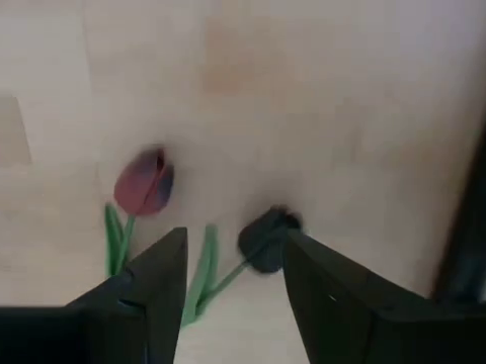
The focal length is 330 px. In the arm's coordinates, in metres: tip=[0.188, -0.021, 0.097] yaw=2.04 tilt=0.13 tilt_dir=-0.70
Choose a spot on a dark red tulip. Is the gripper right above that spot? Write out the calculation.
Dark red tulip: pixel (144, 183)
Spot straight below the gripper: (245, 143)
Error right in the picture ≈ -0.058 m
Error up in the picture ≈ -0.017 m
Picture right, in the arm's axes = (cos(yaw), sin(yaw)) = (cos(2.04), sin(2.04)) = (-0.452, 0.892)
Picture up, in the arm's axes = (-sin(yaw), cos(yaw)) = (-0.892, -0.452)
Move = error right · picture right + error up · picture up = -0.058 · (-0.452, 0.892) + (-0.017) · (-0.892, -0.452) = (0.041, -0.044) m
Target = tip + move = (0.188, -0.021) + (0.041, -0.044) = (0.229, -0.065) m
Length of the move = √(0.041² + (-0.044)²) = 0.060 m
Lined up (within 0.02 m)? 0.060 ≥ 0.02, so no
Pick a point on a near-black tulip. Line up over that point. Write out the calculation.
Near-black tulip: pixel (263, 240)
Spot straight below the gripper: (245, 143)
Error right in the picture ≈ 0.015 m
Error up in the picture ≈ -0.057 m
Picture right, in the arm's axes = (cos(yaw), sin(yaw)) = (cos(2.04), sin(2.04)) = (-0.452, 0.892)
Picture up, in the arm's axes = (-sin(yaw), cos(yaw)) = (-0.892, -0.452)
Move = error right · picture right + error up · picture up = 0.015 · (-0.452, 0.892) + (-0.057) · (-0.892, -0.452) = (0.044, 0.039) m
Target = tip + move = (0.188, -0.021) + (0.044, 0.039) = (0.232, 0.018) m
Length of the move = √(0.044² + 0.039²) = 0.059 m
Already lined up (within 0.02 m)? 0.059 ≥ 0.02, so no
